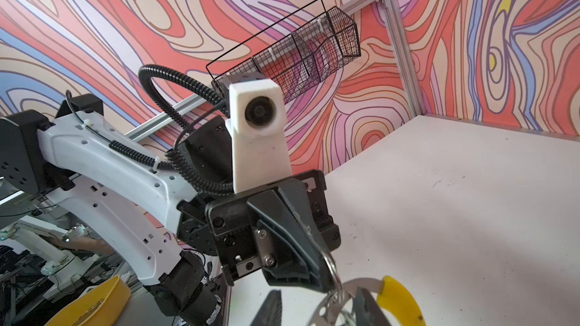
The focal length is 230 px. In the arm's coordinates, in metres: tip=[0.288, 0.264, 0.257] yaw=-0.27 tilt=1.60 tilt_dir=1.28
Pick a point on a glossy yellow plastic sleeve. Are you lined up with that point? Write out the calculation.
Glossy yellow plastic sleeve: pixel (409, 317)
Where the gripper would land if lowered straight down: below the picture
Error right in the picture ≈ 0.034 m
Error up in the picture ≈ 0.008 m
Picture right, in the arm's axes = (cos(yaw), sin(yaw)) = (cos(-0.27), sin(-0.27)) = (0.964, -0.267)
Picture up, in the arm's axes = (-sin(yaw), cos(yaw)) = (0.267, 0.964)
Move = error right * picture right + error up * picture up = 0.034 * (0.964, -0.267) + 0.008 * (0.267, 0.964) = (0.035, -0.001) m
Goal = tip + move = (0.288, 0.264) + (0.035, -0.001) = (0.323, 0.263) m
Length of the move = sqrt(0.035^2 + (-0.001)^2) = 0.035 m
Lined up (within 0.02 m)? 0.035 >= 0.02, so no
